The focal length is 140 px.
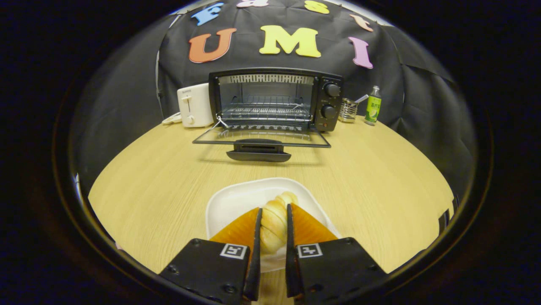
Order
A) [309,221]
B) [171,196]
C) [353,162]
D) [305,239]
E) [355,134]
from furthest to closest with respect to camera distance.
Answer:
1. [355,134]
2. [353,162]
3. [171,196]
4. [309,221]
5. [305,239]

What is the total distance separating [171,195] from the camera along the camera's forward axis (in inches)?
6.69

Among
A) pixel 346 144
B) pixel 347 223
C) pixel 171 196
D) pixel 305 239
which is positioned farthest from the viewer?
pixel 346 144

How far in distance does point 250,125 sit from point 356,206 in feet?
0.983

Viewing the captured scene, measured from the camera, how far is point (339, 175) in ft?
0.735

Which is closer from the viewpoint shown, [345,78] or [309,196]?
[309,196]

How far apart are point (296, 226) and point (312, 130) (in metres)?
0.274

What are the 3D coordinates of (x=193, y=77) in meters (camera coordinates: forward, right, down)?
(0.576, -0.475, -0.543)

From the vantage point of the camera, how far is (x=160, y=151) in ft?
0.905

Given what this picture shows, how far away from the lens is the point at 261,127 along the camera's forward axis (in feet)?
1.086

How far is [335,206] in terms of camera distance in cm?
17.0

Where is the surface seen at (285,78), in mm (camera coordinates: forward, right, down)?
(267, 25, -210)

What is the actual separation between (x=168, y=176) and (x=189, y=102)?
0.854 ft

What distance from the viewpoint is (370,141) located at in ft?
1.128

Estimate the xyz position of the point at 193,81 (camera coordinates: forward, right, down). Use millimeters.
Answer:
(593, -476, -515)

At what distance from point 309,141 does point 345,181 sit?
5.63 inches

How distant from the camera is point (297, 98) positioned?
46.1 cm

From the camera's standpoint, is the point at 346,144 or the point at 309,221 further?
the point at 346,144

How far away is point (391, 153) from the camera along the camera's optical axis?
0.290 meters

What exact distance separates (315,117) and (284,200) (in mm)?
258

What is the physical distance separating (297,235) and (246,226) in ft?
0.143

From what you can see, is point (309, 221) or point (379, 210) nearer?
point (309, 221)

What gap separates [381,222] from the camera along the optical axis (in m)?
0.135
